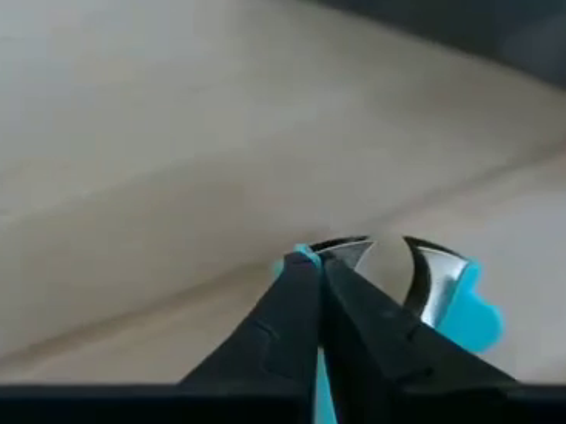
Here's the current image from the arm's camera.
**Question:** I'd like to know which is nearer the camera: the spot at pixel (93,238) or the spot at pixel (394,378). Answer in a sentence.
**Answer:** I'd say the spot at pixel (394,378).

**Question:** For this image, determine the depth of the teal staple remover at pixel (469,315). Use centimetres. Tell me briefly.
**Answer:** About 13 centimeters.

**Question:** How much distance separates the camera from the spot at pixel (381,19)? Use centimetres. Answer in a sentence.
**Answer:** It's about 13 centimeters away.

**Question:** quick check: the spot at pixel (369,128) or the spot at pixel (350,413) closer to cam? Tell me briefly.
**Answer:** the spot at pixel (350,413)

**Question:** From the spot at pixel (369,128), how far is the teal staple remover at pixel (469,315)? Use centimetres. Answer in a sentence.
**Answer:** My estimate is 6 centimeters.

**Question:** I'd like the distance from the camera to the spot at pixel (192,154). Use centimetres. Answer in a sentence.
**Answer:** It's roughly 12 centimeters from the lens.

